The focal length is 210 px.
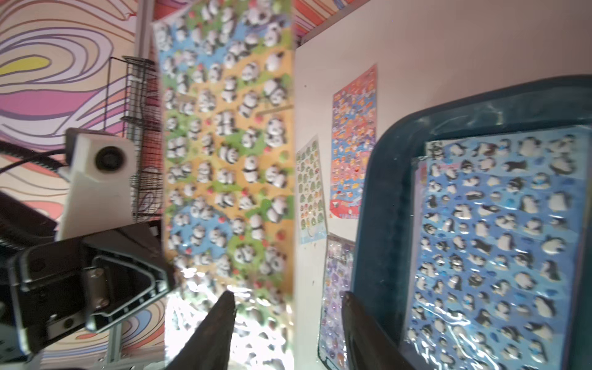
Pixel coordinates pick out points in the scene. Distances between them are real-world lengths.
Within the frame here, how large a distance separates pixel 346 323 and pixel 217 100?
4.80 inches

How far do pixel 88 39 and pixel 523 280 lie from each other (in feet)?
2.56

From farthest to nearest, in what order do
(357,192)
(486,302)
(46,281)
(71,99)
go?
(71,99) > (357,192) > (486,302) > (46,281)

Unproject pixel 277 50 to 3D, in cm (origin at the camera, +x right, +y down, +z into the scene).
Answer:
(-0.4, -5.8, 9.6)

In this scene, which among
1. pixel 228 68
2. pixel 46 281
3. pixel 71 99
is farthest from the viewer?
pixel 71 99

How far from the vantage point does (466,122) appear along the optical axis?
0.18 m

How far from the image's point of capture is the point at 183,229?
13.7 centimetres

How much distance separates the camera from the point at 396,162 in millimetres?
232

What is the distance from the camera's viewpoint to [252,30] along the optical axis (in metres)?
0.10

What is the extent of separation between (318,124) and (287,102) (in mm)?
364

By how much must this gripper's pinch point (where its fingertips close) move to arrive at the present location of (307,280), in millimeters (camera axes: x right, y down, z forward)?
(41, 124, 311)

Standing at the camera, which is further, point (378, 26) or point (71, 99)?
point (71, 99)

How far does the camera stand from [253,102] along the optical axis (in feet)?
0.35

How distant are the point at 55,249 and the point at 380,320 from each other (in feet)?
1.01

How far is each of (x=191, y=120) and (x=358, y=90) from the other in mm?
310

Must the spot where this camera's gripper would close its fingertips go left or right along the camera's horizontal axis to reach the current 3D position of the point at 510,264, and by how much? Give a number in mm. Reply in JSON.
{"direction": "right", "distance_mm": 174}

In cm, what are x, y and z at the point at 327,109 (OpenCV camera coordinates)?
(8.5, -14.3, 42.0)

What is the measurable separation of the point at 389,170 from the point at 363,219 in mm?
59

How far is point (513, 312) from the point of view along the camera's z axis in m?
0.16

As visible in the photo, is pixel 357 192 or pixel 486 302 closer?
pixel 486 302

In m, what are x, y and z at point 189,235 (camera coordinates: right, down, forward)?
(-0.062, 0.030, 0.134)

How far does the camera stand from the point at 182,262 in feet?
0.46

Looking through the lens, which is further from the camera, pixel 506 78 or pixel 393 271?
pixel 393 271

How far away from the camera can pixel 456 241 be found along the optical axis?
0.638 feet

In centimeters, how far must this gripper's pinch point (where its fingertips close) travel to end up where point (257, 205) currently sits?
4.6

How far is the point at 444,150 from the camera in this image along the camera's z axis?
0.706ft

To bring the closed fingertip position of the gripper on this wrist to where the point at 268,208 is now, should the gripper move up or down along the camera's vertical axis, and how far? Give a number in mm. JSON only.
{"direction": "up", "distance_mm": 39}
